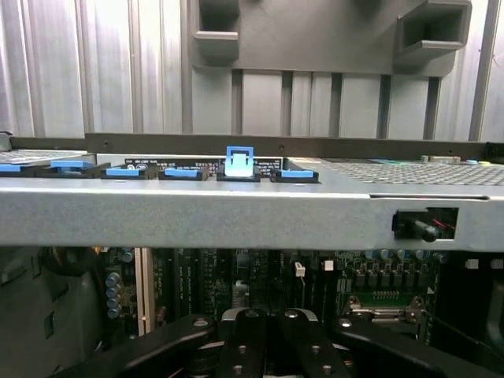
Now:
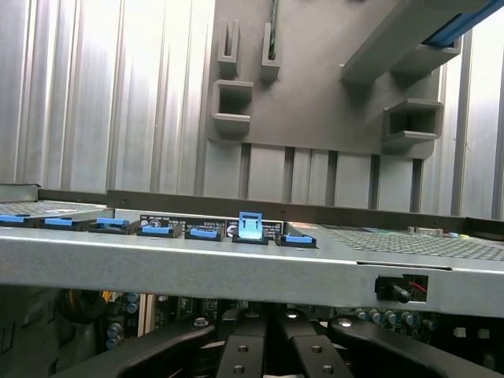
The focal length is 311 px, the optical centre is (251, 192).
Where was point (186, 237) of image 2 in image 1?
[160, 178]
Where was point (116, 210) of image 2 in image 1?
[98, 155]
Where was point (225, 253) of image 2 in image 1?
[205, 193]
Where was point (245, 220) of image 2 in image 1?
[233, 156]
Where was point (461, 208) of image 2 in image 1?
[480, 132]
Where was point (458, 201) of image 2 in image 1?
[478, 125]
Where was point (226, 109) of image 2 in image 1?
[209, 26]
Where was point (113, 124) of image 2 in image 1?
[81, 56]
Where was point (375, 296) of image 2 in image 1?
[392, 235]
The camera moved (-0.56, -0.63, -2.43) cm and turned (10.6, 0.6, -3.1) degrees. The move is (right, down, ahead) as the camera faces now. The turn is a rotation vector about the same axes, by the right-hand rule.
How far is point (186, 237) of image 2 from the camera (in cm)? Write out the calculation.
Same point in image 1: (160, 178)
Lens distortion: small
With the camera's turn undone = (160, 178) rotated by (-10.6, -0.6, 3.1) degrees = (155, 231)
Shift in x = 155 - 186 = -31 px
Pixels from centre = 155 - 251 = -96 px
Depth = (focal length × move right - pixels from centre × move ahead) / shift = (311 × (-0.56) - (-96) × (-2.43)) / (-31) = (-174.16 - 233.28) / (-31) = -407.44 / (-31) = 13.1 cm
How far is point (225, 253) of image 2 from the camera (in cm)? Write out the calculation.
Same point in image 1: (205, 193)
Lens distortion: small
With the camera's turn undone = (205, 193) rotated by (-10.6, -0.6, 3.1) degrees = (199, 249)
Shift in x = 199 - 225 = -26 px
Pixels from centre = 199 - 251 = -52 px
Depth = (focal length × move right - pixels from centre × move ahead) / shift = (311 × (-0.56) - (-52) × (-2.43)) / (-26) = (-174.16 - 126.36) / (-26) = -300.52 / (-26) = 11.6 cm
